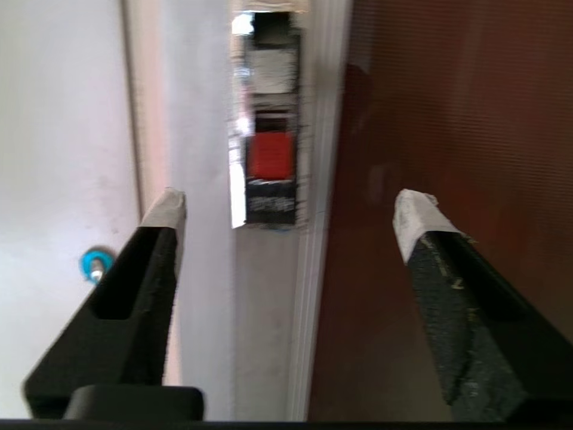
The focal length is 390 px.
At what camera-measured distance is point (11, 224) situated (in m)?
0.439

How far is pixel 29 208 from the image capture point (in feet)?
1.412

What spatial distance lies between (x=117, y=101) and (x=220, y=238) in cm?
26.8

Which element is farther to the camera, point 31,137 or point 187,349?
point 31,137

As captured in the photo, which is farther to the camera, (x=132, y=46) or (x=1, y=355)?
(x=1, y=355)

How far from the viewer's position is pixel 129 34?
14.05 inches

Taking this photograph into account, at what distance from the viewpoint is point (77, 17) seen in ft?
1.163

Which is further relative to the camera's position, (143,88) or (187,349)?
(143,88)

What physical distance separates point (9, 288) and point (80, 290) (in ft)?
0.323

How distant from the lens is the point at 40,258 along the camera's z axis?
0.452 m

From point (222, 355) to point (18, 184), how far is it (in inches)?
14.31

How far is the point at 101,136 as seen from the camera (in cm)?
39.5

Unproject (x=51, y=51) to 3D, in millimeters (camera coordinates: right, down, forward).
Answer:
(-235, -163, 367)

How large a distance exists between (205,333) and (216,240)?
0.052 meters

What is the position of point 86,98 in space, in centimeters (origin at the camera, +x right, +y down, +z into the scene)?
(-20.6, -11.9, 38.2)

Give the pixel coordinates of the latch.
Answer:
[270,154]

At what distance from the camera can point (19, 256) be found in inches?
17.87

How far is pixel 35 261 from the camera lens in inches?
17.88
